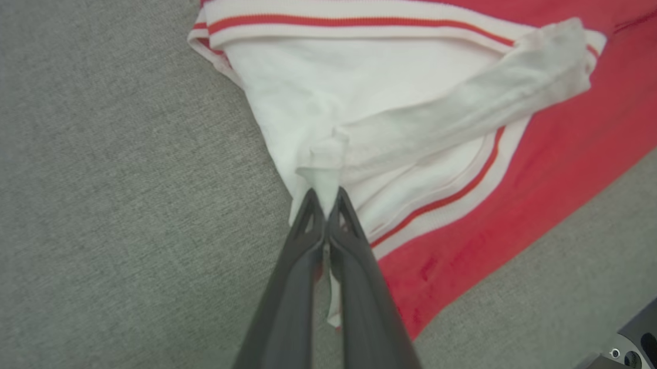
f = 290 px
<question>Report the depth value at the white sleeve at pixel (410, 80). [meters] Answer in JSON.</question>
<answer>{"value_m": 0.124}</answer>
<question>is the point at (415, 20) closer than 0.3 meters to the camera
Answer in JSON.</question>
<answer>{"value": true}</answer>
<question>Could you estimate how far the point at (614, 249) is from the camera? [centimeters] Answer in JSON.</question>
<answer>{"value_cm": 14.6}</answer>
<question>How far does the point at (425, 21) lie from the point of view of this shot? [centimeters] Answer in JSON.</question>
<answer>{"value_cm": 12.6}</answer>
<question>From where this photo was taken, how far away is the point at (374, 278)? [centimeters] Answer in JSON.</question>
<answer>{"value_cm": 7.0}</answer>
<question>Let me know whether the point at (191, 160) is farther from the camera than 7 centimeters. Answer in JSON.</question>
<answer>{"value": true}</answer>
